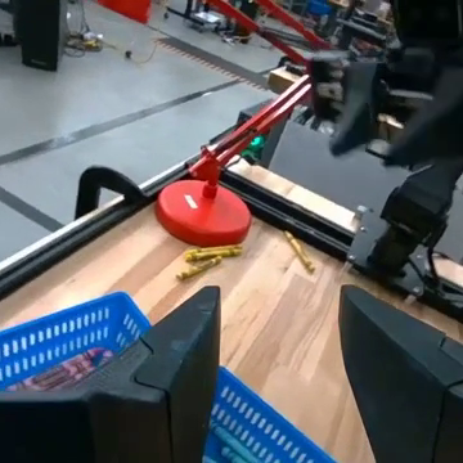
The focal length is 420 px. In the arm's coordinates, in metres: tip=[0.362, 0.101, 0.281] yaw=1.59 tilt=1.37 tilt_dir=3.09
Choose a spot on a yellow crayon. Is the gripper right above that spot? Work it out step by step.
Yellow crayon: at (197, 269)
Spot straight below the gripper: below the image
Gap right in the image ≈ 0.006 m
Gap up in the image ≈ 0.361 m
Image right, in the arm's axes = (cos(yaw), sin(yaw)) = (cos(1.59), sin(1.59)) = (-0.019, 1.000)
Image up, in the arm's axes = (-sin(yaw), cos(yaw)) = (-1.000, -0.019)
Move = gap right * image right + gap up * image up = 0.006 * (-0.019, 1.000) + 0.361 * (-1.000, -0.019) = (-0.361, -0.001) m
Target = tip + move = (0.362, 0.101) + (-0.361, -0.001) = (0.001, 0.100) m
Distance to move = sqrt((-0.361)^2 + (-0.001)^2) = 0.361 m
Lined up (within 0.02 m)? 0.361 >= 0.02, so no
